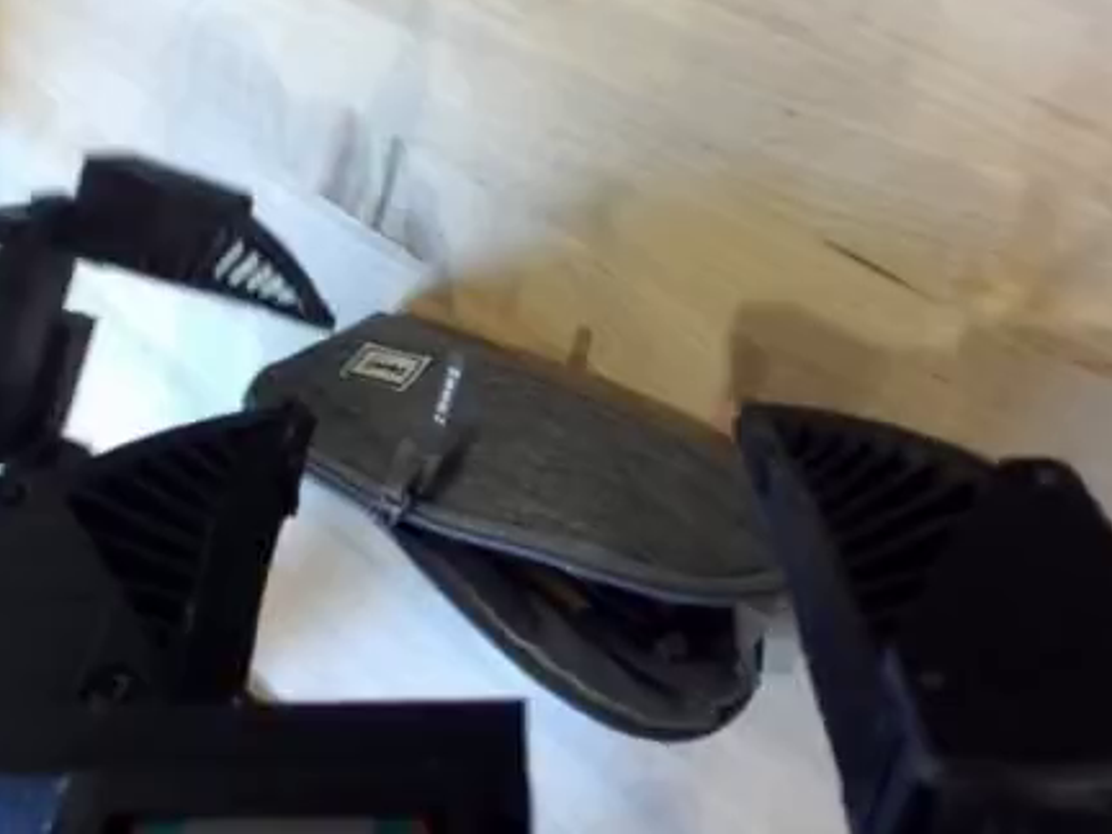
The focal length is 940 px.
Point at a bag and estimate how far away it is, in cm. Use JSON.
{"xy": [559, 498], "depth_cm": 31.6}
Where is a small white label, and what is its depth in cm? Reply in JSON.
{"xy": [387, 366], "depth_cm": 40.0}
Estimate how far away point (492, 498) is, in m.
0.32
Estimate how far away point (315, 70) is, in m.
0.47
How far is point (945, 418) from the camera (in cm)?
31.6
